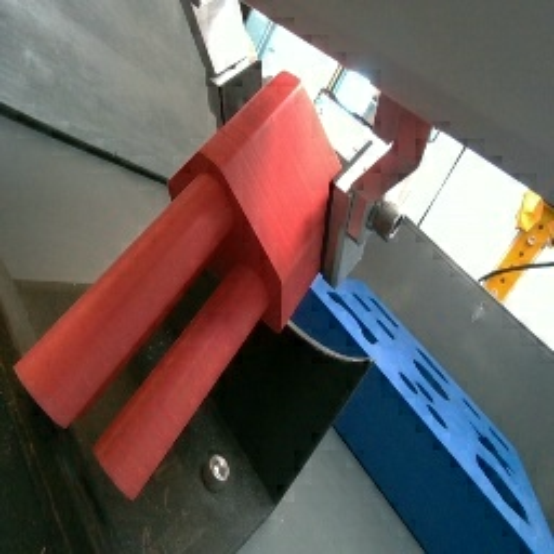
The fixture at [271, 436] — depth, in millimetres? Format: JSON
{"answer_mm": 157}
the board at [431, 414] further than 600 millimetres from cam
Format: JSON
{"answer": false}
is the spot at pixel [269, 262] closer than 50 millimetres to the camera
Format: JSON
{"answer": false}
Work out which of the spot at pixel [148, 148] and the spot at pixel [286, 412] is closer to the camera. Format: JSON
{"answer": "spot at pixel [286, 412]"}
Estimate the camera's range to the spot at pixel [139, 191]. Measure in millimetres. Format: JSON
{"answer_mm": 316}
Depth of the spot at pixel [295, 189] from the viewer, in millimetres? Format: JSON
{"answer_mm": 107}
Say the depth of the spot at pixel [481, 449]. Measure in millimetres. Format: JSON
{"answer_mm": 277}
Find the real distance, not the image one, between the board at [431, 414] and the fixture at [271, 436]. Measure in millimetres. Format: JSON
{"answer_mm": 151}
